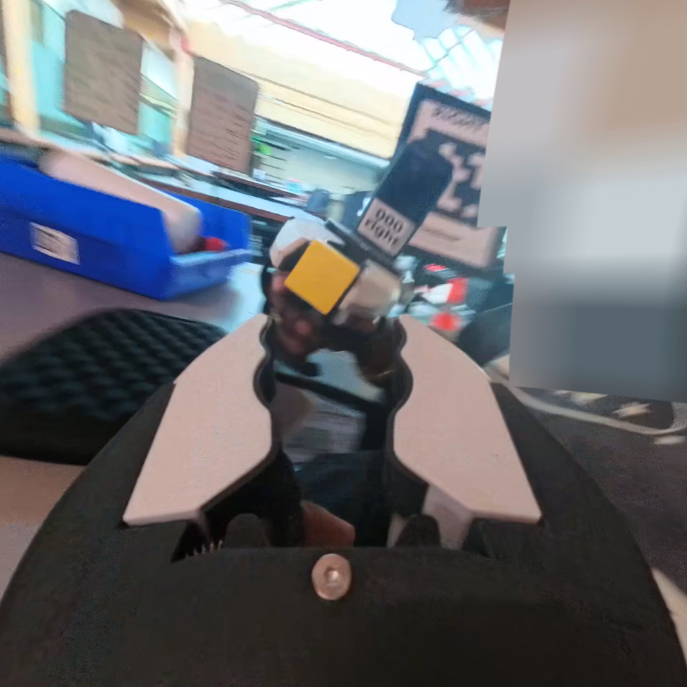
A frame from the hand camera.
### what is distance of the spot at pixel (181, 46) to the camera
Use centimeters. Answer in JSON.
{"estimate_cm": 478.9}

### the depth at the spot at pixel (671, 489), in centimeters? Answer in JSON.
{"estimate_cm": 12.9}

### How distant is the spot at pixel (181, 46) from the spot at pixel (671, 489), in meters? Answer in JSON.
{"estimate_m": 6.790}

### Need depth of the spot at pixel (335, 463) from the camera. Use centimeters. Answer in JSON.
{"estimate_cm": 21.7}

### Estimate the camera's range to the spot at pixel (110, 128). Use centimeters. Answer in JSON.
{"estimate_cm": 123.3}

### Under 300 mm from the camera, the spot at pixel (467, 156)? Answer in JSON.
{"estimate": false}

